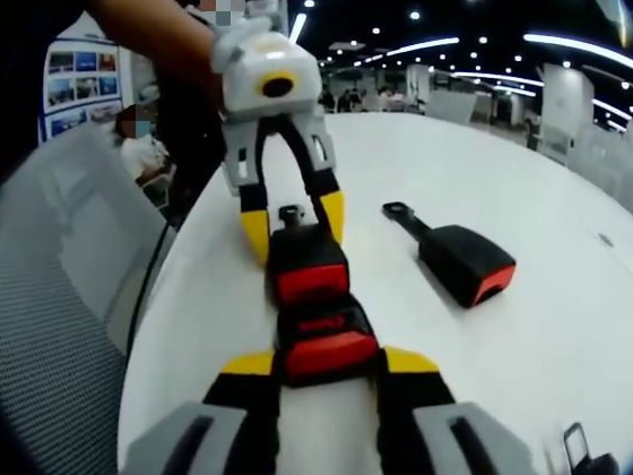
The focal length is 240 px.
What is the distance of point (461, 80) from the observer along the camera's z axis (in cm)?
407.2

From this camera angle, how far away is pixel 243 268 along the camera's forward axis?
20.0 centimetres

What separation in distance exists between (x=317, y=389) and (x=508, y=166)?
62.5 centimetres

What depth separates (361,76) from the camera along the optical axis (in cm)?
499.2

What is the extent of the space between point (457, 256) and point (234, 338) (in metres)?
0.16

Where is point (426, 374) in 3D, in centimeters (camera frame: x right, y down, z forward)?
(4.4, 5.4, 7.6)

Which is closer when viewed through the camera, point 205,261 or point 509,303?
point 509,303

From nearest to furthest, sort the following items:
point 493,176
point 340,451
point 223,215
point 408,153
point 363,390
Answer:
point 340,451 < point 363,390 < point 223,215 < point 493,176 < point 408,153

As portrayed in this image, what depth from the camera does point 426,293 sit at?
0.16m

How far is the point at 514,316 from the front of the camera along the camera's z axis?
4.92 inches

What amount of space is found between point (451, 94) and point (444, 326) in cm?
163.9

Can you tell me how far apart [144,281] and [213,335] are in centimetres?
11.4

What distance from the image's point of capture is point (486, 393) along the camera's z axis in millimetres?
88

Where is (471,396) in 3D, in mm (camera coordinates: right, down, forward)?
(86, 87, 89)

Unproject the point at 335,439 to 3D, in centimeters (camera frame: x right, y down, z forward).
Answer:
(0.9, 9.8, 8.5)

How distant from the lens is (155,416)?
88 millimetres

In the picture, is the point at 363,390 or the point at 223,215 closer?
the point at 363,390

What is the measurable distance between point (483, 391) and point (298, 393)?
4.19 inches

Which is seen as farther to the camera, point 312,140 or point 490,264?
point 312,140

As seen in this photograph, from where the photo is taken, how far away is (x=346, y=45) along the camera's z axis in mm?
4456

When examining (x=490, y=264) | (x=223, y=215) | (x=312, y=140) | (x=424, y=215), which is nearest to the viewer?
(x=490, y=264)

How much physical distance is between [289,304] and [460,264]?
0.12 meters

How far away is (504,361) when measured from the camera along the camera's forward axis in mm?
100
